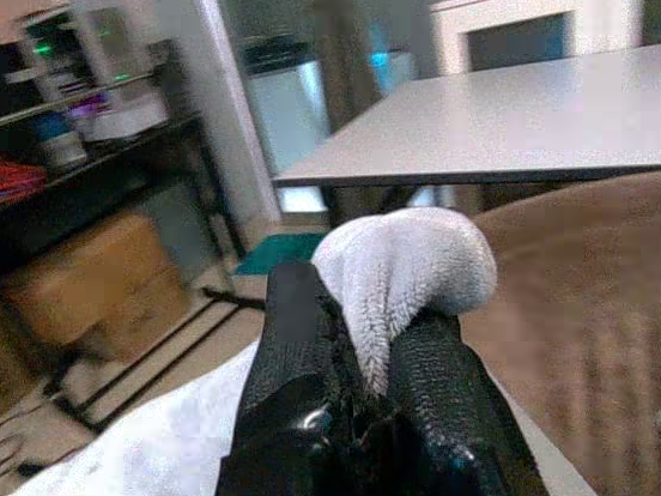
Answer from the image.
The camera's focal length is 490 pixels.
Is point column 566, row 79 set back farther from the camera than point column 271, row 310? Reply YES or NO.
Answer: YES
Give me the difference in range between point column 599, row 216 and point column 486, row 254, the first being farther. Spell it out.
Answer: forty-two centimetres
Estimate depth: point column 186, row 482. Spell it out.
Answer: eleven centimetres
